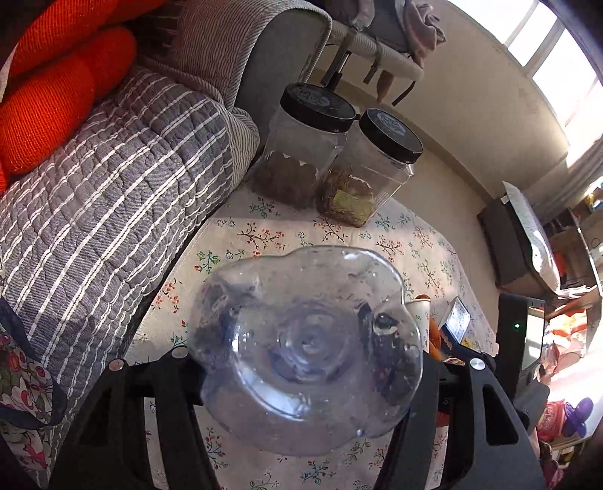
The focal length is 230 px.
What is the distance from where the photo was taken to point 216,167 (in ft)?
0.75

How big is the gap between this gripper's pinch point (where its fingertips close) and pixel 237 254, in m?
0.17

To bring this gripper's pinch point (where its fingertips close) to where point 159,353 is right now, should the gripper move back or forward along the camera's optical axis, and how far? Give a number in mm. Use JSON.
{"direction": "forward", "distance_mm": 62}

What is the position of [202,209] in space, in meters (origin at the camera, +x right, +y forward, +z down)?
(-0.110, 0.254, -0.047)

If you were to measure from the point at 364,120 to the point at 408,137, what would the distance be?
0.215ft

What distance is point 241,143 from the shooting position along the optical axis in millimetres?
247

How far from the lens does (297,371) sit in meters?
0.07

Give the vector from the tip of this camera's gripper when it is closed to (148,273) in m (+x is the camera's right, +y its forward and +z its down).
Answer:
(-0.145, 0.063, -0.012)

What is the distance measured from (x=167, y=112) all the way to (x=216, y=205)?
151 mm

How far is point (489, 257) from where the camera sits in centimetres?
104.4

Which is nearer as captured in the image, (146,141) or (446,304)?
(146,141)

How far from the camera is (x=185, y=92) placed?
0.586 ft

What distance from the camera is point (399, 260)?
1.192 feet

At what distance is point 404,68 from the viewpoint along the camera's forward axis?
1.821 ft

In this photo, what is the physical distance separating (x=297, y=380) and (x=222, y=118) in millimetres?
246

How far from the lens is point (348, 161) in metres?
0.28

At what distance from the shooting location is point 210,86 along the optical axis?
0.19m

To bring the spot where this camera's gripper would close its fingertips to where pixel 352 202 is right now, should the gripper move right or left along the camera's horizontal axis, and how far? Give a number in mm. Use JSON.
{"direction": "right", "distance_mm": 82}

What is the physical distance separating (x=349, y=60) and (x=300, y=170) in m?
1.53

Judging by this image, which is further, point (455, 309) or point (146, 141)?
point (455, 309)

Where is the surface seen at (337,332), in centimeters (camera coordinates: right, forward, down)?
(1.4, 7.7, 2.9)

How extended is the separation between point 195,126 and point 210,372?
216 millimetres

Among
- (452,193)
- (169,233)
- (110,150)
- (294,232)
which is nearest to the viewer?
(110,150)

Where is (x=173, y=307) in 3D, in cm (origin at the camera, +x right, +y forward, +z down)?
(-13.3, 22.1, 6.2)

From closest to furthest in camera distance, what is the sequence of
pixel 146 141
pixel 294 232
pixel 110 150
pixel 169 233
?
pixel 110 150, pixel 146 141, pixel 169 233, pixel 294 232

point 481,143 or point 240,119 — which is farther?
point 481,143

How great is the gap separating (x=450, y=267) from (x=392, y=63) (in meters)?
0.66
